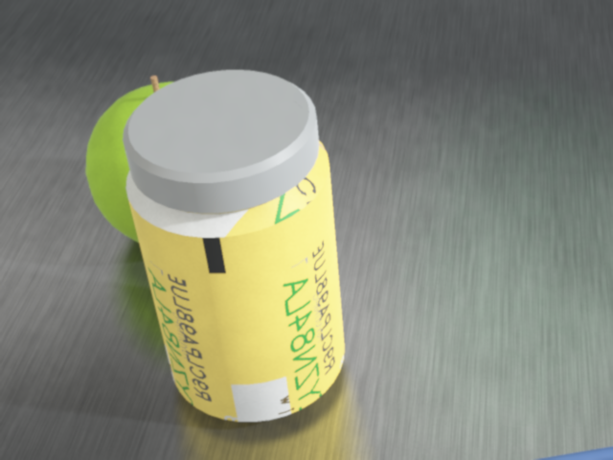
Say the depth of the jar at [238, 241]. No need to be exact. Tell me briefly.
Around 294 millimetres.
What depth would a depth sensor at the camera report for the surface at [241, 235]? No need to be exact. Tell me briefly.
Maybe 293 millimetres.
Please report the distance between the lens and the surface at [580, 231]. No need to be exact. Answer in a sentence.
That's 416 millimetres.
i need the depth for the surface at [450, 272]
No need to be exact. Tell me briefly.
Maybe 404 millimetres.
